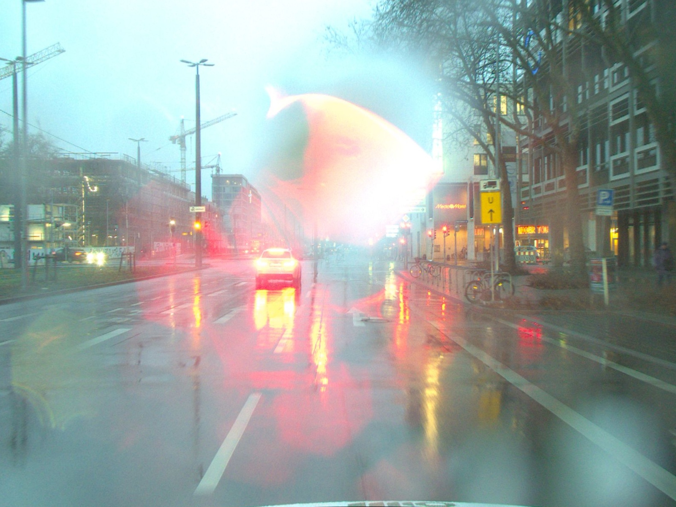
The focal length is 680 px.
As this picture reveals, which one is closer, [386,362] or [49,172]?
[49,172]

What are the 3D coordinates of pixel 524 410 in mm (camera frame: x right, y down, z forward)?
(5284, 4217, 19120)

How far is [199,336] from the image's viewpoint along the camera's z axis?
166 feet

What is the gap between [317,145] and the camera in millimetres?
50827

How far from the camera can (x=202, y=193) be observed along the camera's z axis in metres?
50.7

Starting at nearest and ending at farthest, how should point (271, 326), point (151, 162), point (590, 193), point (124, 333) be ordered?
point (124, 333) < point (590, 193) < point (271, 326) < point (151, 162)

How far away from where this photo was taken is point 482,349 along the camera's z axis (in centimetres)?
1966

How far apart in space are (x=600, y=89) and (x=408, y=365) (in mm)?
35955

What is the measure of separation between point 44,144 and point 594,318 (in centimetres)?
1963

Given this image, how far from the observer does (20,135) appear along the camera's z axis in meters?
20.7

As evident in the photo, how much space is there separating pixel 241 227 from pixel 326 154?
8147 millimetres

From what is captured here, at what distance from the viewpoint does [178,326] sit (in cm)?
5037

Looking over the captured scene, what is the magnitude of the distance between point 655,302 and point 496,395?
517 cm

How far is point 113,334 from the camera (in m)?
12.5

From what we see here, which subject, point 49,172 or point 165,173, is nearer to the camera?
point 49,172

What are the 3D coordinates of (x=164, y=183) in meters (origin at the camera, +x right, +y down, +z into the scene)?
(-12.56, -4.86, 50.08)

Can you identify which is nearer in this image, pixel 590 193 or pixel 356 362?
pixel 590 193

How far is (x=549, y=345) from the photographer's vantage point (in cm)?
1782

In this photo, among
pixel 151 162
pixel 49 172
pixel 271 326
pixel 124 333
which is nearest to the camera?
pixel 124 333

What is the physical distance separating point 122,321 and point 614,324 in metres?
11.9

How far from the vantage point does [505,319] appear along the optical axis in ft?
64.0

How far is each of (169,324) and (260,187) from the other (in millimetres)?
11621

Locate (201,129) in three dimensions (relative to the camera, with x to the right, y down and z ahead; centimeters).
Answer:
(-991, -866, 5015)
